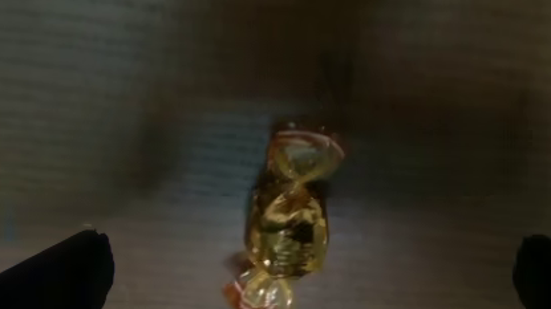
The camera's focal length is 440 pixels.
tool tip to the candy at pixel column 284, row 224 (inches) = 0.4
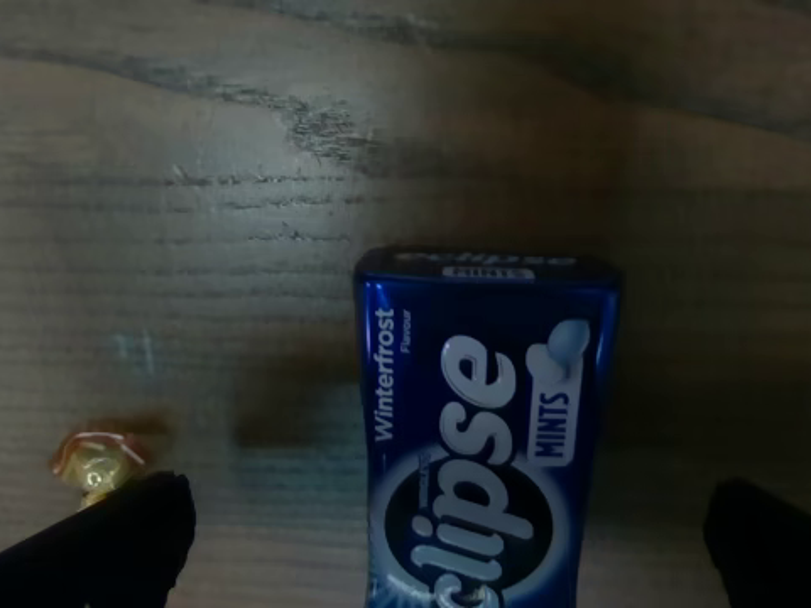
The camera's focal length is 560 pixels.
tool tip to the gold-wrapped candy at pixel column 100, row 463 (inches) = 2.8
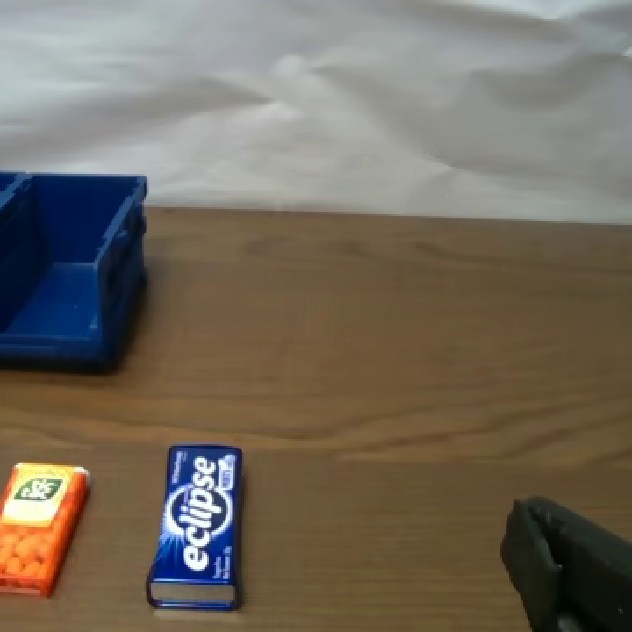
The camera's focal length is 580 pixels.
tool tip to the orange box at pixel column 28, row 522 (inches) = 8.1
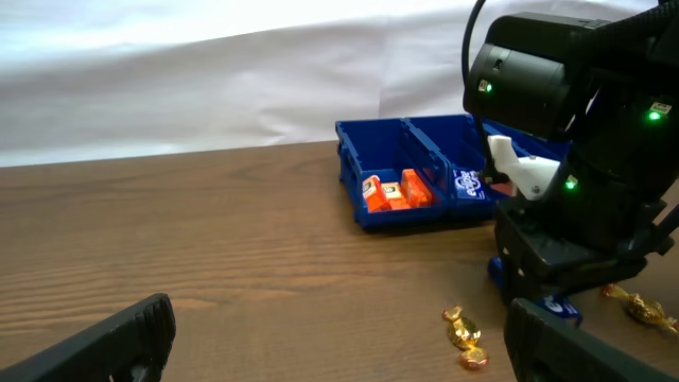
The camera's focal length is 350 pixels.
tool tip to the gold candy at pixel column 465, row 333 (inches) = 8.7
